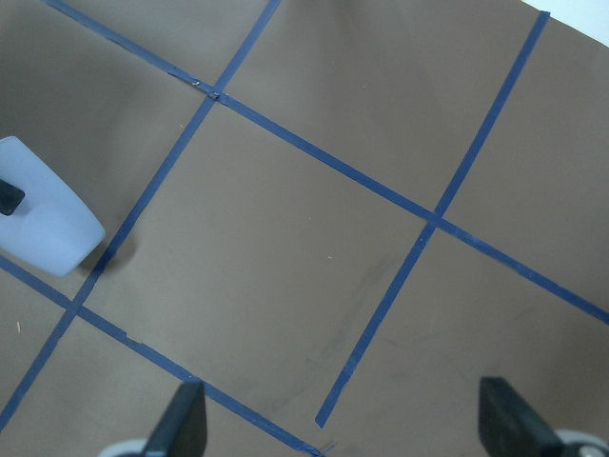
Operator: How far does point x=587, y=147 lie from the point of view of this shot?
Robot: 0.421 metres.
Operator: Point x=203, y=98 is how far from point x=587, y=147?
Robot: 0.372 metres.
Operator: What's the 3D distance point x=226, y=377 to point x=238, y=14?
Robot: 0.347 metres.
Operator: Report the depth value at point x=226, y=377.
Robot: 0.397 metres.
